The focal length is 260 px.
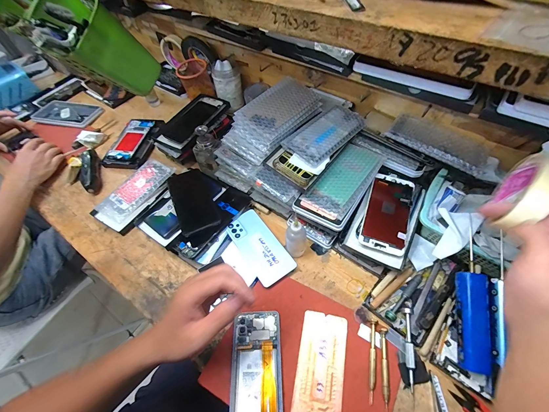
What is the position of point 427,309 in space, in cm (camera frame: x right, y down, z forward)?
(24.3, 16.4, 41.3)

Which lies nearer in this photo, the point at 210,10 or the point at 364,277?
the point at 210,10

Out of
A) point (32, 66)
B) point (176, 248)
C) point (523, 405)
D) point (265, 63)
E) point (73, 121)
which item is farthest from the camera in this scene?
point (32, 66)

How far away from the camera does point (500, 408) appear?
0.25m

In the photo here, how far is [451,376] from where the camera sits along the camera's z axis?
36.6 centimetres

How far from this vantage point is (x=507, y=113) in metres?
0.35

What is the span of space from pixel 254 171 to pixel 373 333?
1.111ft

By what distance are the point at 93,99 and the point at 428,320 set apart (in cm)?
103.7

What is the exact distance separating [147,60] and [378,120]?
1.426 ft

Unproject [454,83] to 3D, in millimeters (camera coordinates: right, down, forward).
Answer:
(257, -175, 371)

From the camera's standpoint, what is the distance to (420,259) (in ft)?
1.51

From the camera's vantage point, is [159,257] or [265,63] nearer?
[159,257]

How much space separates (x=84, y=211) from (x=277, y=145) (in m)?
0.45

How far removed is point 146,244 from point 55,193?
28.4cm

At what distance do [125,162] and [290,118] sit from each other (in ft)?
1.40

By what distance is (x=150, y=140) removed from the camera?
2.279ft

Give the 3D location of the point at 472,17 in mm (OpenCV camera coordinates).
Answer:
(108, -103, 142)

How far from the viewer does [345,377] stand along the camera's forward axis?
1.243 ft

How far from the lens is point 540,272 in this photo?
0.22 meters

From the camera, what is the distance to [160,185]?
0.58 metres

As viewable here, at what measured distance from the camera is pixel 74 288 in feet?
2.51

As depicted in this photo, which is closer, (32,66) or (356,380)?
(356,380)

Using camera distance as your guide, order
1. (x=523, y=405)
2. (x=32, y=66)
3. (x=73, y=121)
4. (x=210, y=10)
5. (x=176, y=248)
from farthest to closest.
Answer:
(x=32, y=66)
(x=73, y=121)
(x=176, y=248)
(x=523, y=405)
(x=210, y=10)
